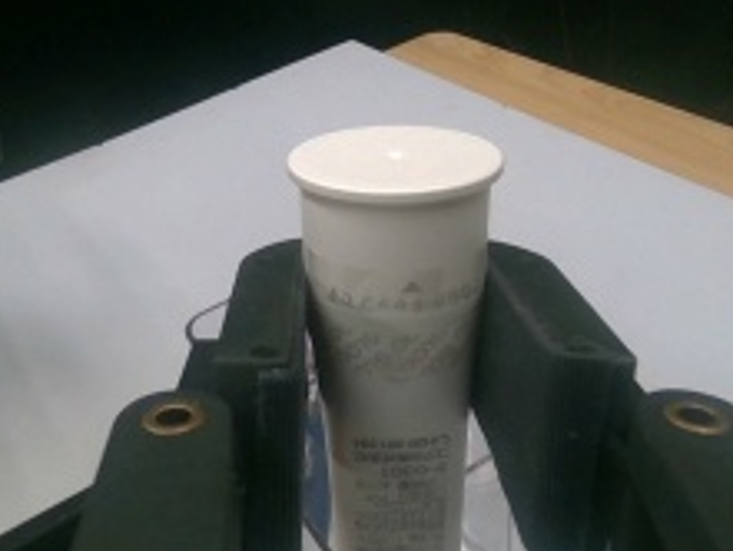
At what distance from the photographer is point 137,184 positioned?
0.505 metres

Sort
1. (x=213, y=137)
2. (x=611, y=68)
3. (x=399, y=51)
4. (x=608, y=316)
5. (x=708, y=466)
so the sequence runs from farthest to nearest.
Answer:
(x=611, y=68) > (x=399, y=51) > (x=213, y=137) > (x=608, y=316) > (x=708, y=466)

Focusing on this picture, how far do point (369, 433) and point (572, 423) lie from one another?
3.1 centimetres

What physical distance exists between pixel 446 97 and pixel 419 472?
48.7cm

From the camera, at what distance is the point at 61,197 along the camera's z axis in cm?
50.4

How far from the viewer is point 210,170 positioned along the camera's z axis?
0.510m

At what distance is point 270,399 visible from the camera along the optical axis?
7.1cm

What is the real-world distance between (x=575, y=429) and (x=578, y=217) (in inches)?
14.04

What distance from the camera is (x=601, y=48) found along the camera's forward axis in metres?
1.746

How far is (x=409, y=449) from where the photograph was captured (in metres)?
0.099

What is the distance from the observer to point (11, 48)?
682mm

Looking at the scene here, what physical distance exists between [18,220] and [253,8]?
1.529 ft

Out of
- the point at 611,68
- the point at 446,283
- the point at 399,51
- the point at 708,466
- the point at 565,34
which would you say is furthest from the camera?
the point at 611,68

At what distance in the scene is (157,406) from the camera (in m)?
0.069

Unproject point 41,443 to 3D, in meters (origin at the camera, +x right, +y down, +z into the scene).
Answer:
(-0.152, 0.078, 0.327)

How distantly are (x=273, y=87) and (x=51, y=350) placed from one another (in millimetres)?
322

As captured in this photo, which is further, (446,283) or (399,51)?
(399,51)

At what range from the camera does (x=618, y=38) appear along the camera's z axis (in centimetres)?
177.1

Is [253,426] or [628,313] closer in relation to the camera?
[253,426]

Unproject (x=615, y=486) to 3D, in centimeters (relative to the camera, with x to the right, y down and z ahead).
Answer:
(2.5, 2.2, 7.7)

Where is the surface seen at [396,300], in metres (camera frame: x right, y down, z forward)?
(0.003, 0.003, 0.089)

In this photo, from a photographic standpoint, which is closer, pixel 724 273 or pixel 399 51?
pixel 724 273

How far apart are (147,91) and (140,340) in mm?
479
